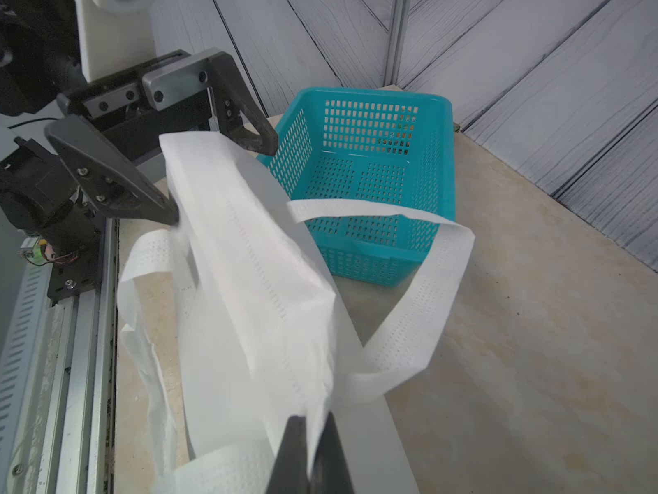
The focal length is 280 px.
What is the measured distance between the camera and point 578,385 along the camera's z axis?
31.5 cm

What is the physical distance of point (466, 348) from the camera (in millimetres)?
335

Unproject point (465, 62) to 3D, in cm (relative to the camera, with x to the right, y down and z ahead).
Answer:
(25.8, -32.9, 58.5)

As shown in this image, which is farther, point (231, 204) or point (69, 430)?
point (69, 430)

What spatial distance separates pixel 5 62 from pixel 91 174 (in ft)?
0.348

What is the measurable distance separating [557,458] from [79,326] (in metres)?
0.563

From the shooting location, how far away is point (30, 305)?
0.353 metres

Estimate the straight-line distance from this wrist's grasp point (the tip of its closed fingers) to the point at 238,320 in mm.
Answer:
44

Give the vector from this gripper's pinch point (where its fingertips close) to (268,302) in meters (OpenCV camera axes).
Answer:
(-0.016, -0.035, 0.019)

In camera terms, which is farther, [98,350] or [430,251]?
[98,350]

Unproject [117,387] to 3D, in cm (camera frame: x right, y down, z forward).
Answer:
(-25.2, 15.5, 29.6)

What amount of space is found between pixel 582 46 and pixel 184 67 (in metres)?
0.527

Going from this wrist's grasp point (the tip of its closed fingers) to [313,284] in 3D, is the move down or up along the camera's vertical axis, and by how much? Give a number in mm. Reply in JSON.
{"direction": "up", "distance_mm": 42}

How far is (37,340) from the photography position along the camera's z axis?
32.1 centimetres

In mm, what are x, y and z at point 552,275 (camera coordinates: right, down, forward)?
(297, 37, 402)

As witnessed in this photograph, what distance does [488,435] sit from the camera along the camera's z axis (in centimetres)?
28.1

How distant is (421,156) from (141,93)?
0.432 metres

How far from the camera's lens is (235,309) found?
113 mm

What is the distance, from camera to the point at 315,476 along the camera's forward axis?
0.213 ft

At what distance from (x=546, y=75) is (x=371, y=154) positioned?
273 millimetres

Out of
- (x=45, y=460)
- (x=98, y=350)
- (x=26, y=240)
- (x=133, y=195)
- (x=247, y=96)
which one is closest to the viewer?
(x=133, y=195)

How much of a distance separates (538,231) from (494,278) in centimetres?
11.8

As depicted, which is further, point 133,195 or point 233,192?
point 133,195

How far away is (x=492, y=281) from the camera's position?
395 mm

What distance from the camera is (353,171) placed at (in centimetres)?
53.8

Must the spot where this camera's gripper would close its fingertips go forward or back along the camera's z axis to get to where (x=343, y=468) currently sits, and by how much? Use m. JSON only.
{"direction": "back", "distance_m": 0.025}

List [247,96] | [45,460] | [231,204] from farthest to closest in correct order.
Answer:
[45,460], [247,96], [231,204]
